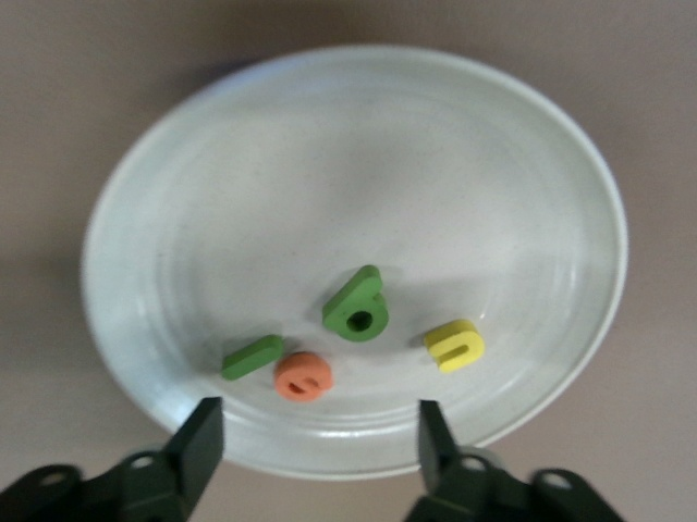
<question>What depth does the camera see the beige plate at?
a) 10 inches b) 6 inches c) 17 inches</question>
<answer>b</answer>
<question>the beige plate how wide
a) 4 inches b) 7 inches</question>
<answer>b</answer>
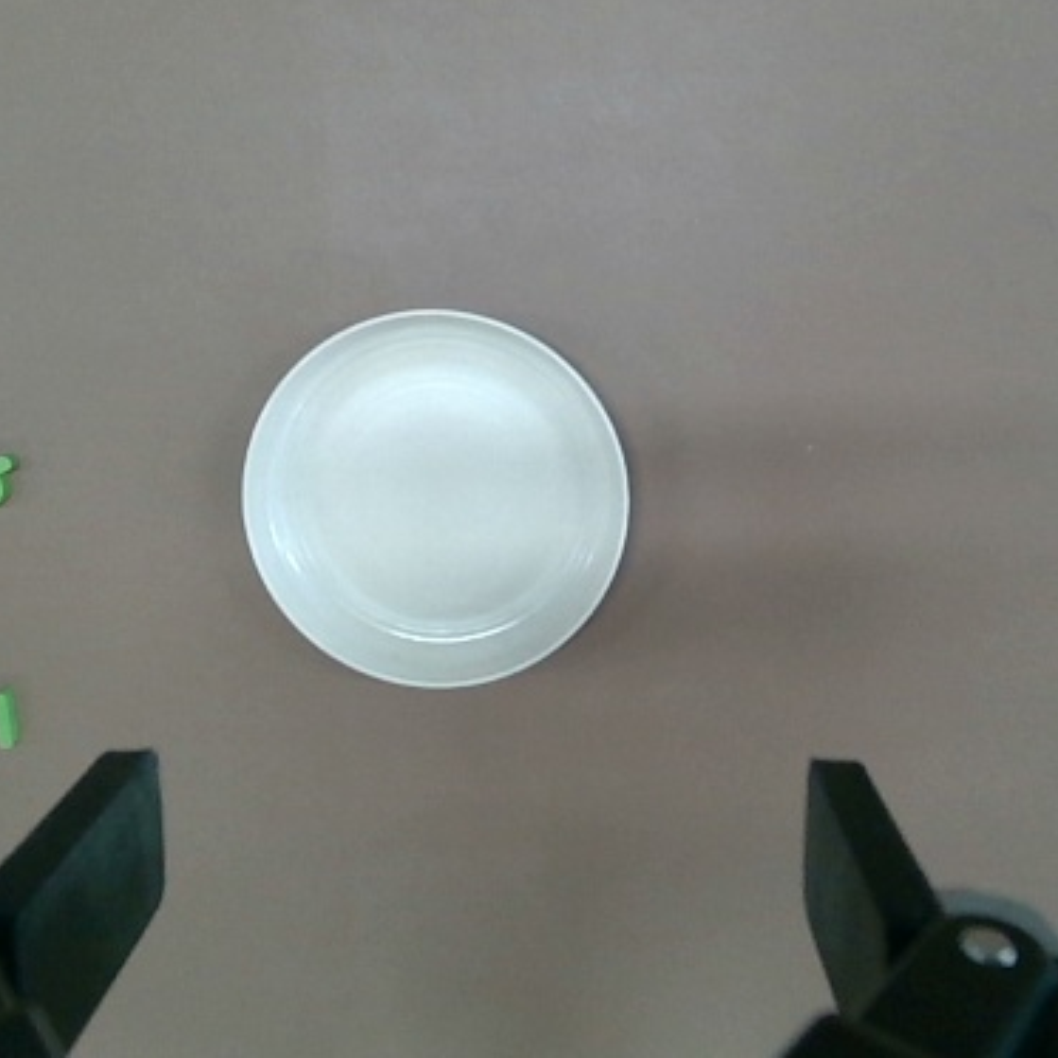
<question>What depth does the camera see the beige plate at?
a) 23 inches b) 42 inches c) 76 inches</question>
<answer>a</answer>
